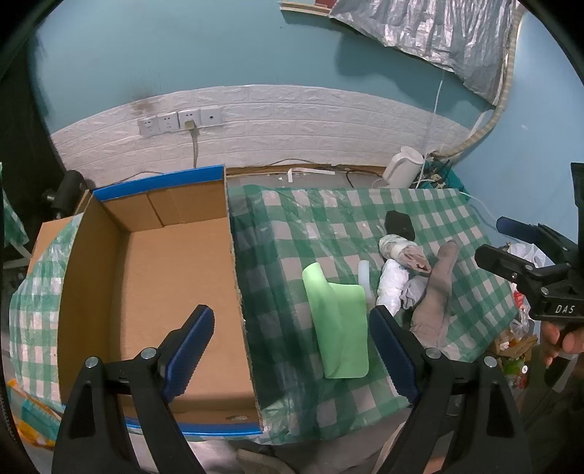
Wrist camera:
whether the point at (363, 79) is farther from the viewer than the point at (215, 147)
nope
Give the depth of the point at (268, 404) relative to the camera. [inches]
8.9 inches
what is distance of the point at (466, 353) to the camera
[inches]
10.5 inches
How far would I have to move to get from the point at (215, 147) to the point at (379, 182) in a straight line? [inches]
31.3 inches
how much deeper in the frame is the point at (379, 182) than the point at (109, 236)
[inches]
29.8 inches
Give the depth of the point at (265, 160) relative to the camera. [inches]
36.9 inches
